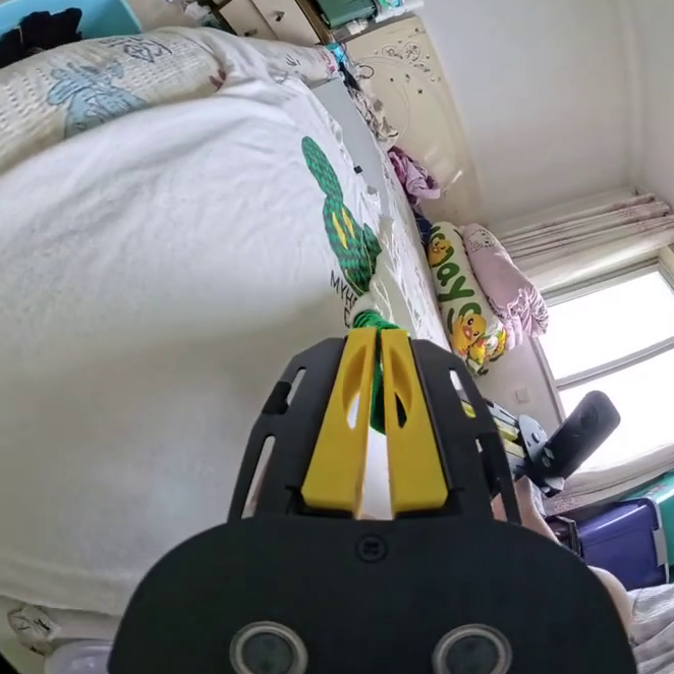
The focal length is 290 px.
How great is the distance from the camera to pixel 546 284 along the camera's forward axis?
5.482 ft

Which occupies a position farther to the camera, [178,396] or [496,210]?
[496,210]

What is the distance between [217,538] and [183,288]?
0.11 metres

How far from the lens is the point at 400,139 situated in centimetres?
164.2

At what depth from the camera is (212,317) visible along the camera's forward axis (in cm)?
14.0

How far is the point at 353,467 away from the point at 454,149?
91.11 inches

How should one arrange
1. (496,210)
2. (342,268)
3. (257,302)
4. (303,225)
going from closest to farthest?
(257,302) < (303,225) < (342,268) < (496,210)

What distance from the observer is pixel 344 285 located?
12.55 inches

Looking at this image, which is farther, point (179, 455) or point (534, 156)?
point (534, 156)

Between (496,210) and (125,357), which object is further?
(496,210)

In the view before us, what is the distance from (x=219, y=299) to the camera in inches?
5.81

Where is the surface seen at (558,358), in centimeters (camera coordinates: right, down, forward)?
(153.9, 17.3, 160.6)

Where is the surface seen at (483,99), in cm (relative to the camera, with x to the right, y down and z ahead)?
(95.5, -165.7, 137.1)

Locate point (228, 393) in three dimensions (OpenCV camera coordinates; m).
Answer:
(-0.054, 0.028, 0.136)

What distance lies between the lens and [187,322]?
12.5 cm

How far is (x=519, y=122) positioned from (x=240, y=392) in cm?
247.9

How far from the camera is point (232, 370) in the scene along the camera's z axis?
0.14 meters

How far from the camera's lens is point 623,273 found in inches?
57.49

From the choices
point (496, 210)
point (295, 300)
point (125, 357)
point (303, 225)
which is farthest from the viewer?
point (496, 210)

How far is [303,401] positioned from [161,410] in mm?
61

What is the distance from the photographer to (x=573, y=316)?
1.65 meters

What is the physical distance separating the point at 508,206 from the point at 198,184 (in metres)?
2.66

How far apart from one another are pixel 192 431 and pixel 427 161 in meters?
2.24
